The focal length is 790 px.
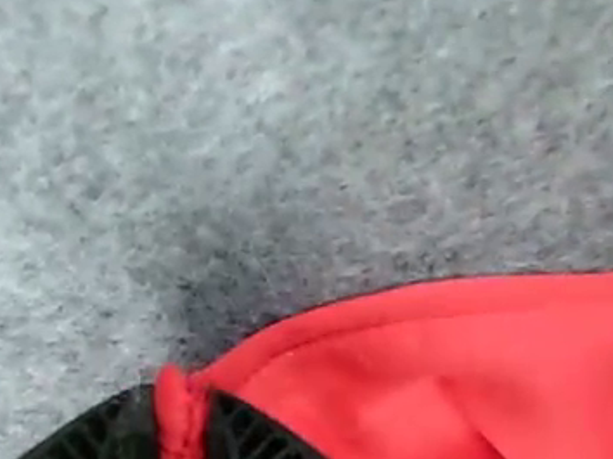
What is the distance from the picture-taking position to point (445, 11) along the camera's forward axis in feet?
0.37

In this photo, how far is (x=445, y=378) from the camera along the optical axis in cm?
13.3

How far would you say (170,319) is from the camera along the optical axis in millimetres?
128

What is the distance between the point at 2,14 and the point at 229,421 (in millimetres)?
65

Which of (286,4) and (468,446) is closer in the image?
(286,4)

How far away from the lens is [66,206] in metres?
0.12

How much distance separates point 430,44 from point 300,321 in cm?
4.6

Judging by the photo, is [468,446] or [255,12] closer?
[255,12]

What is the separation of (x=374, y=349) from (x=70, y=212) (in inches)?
2.11

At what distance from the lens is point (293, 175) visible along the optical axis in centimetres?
12.0

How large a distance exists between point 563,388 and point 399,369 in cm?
2.8

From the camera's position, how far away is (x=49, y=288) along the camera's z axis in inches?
4.80

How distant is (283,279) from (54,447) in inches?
1.76

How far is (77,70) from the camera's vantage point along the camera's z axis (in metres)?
0.11

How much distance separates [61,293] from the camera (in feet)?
0.40

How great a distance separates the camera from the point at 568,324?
13.4 centimetres

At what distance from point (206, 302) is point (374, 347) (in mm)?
28

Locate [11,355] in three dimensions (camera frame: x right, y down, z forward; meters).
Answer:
(-0.050, 0.021, 0.127)

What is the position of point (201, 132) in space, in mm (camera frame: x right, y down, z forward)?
(-15, -14, 114)

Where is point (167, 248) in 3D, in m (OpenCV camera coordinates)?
(-0.022, 0.003, 0.122)
